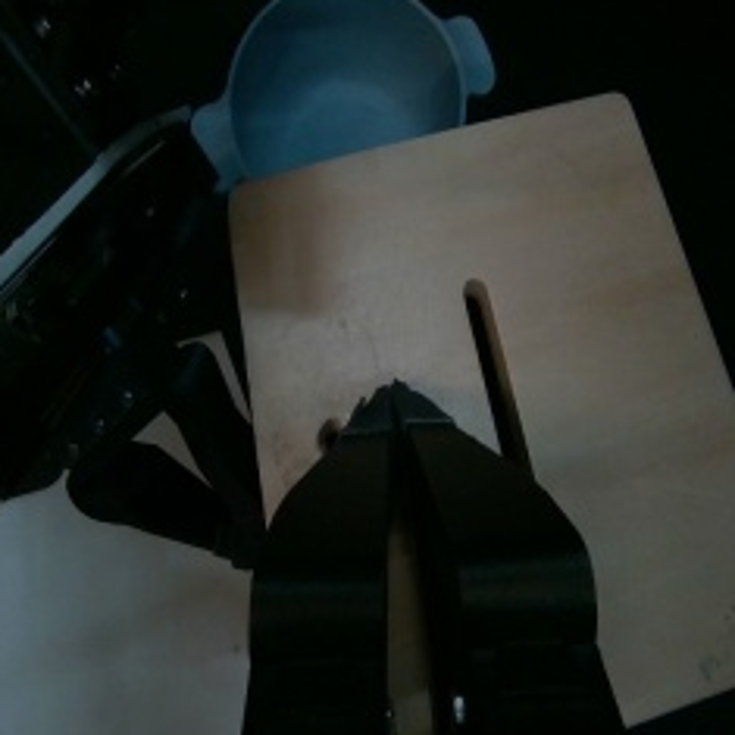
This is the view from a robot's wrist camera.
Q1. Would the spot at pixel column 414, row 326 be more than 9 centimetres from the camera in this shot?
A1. Yes

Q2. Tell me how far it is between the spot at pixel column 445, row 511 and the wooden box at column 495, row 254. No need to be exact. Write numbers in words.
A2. Eight centimetres

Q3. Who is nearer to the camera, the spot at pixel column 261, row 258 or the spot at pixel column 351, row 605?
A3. The spot at pixel column 351, row 605

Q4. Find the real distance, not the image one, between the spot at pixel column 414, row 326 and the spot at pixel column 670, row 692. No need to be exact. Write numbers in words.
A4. Ten centimetres

